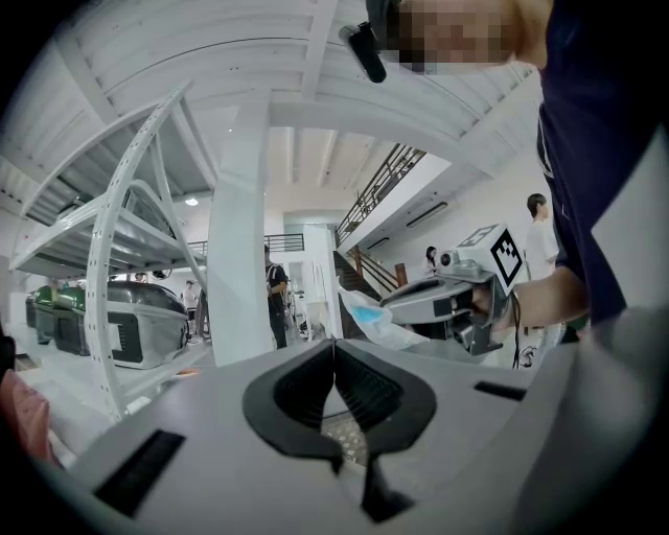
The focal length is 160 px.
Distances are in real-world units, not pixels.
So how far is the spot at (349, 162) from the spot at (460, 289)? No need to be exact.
18 feet

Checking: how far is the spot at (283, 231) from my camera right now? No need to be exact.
20 feet

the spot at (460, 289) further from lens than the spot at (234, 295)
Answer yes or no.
no

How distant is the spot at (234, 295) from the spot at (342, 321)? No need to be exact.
8 feet

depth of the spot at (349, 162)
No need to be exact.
15 feet

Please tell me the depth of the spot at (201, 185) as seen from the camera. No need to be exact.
2 feet

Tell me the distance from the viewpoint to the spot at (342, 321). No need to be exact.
9 feet

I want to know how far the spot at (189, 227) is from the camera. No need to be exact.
13 feet

